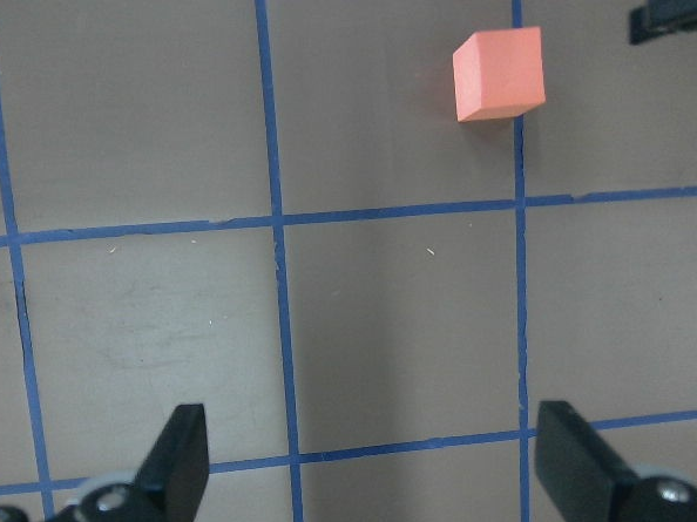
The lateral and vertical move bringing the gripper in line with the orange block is 12 cm to the right and 15 cm up.
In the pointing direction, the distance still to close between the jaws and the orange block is 35 cm.
